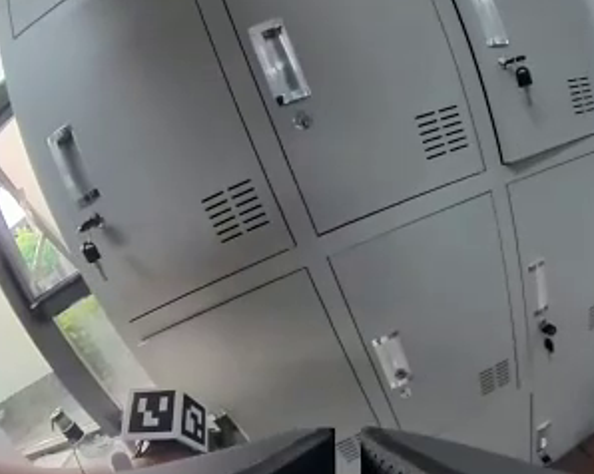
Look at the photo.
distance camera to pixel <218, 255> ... 39.2cm.
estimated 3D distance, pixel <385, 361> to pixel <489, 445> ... 38.5cm.
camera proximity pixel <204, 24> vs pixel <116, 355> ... Pixel <204, 24>.
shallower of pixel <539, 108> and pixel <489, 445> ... Pixel <539, 108>.
